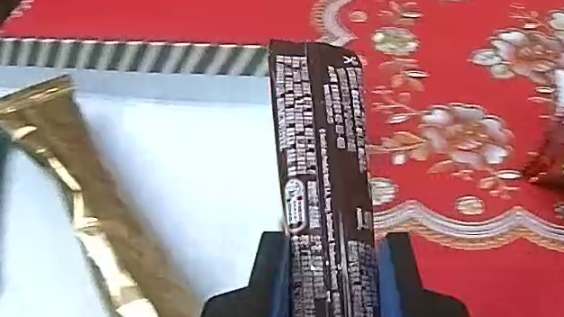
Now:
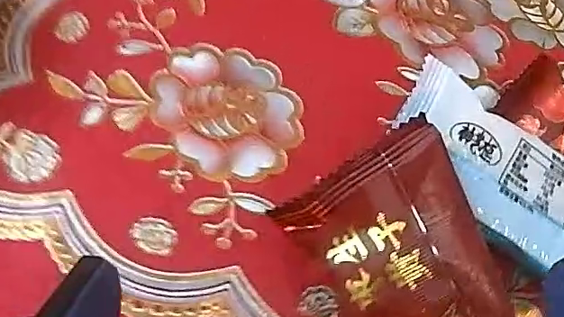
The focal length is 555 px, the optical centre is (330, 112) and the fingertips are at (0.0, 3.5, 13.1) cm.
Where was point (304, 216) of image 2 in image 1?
[541, 166]
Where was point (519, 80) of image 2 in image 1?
out of view
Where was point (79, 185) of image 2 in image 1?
[416, 195]
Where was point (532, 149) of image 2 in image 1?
out of view
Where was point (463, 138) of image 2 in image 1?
out of view
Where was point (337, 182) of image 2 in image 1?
[548, 145]
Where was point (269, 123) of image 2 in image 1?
[492, 135]
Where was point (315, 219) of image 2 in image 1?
[547, 166]
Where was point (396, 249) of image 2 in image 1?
out of view
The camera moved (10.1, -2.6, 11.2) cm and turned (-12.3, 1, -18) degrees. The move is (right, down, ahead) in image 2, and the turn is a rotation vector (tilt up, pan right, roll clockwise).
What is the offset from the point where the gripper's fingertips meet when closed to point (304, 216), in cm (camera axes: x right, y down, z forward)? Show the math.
In image 1: (541, 166)
Lens distortion: too large to triangulate
Estimated depth: about 14.6 cm
Right of the camera = (x - centre x) * depth / focal length = (304 - 330) * 14.6 / 555 = -0.7 cm
Down from the camera = (y - centre y) * depth / focal length = (216 - 112) * 14.6 / 555 = 2.7 cm
Offset = (right, down, depth) - fingertips = (-0.7, 2.7, 14.6) - (0.0, 3.5, 13.1) = (-0.7, -0.8, 1.5) cm
Between the fingers? no
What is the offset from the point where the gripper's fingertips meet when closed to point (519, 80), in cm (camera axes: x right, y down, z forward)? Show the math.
In image 1: out of view, so can't triangulate
Estimated depth: about 18.4 cm
Right of the camera: about 6.5 cm
Down from the camera: about -1.1 cm
Offset = (right, down, depth) - fingertips = (6.5, -1.1, 18.4) - (0.0, 3.5, 13.1) = (6.5, -4.6, 5.3) cm
Between the fingers? no
